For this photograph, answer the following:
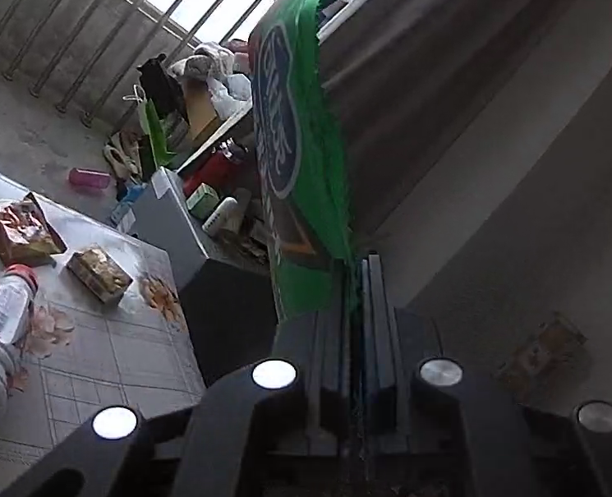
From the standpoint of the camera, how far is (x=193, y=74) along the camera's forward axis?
5.517 feet

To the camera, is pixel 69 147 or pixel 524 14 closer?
pixel 524 14

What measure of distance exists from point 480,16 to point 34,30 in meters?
1.739

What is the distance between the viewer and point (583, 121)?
135.3 centimetres

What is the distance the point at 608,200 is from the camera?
169.4cm

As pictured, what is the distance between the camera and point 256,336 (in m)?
1.393

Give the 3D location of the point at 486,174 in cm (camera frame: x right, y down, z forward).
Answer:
(54.2, -21.2, 144.1)

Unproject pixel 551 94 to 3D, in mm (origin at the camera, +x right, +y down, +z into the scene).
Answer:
(752, -450, 1365)

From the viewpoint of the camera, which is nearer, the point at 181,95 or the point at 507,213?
the point at 507,213

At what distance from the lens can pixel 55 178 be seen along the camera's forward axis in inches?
62.97

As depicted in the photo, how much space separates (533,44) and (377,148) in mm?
630

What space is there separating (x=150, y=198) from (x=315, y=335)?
1.244 meters

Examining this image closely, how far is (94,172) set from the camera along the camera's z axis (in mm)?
1717

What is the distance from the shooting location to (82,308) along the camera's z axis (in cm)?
55.4

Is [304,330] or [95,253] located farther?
[95,253]

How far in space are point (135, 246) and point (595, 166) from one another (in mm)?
1534

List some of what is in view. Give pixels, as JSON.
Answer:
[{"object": "green snack bag", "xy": [301, 161]}]

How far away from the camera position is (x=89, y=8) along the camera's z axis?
1.795 metres
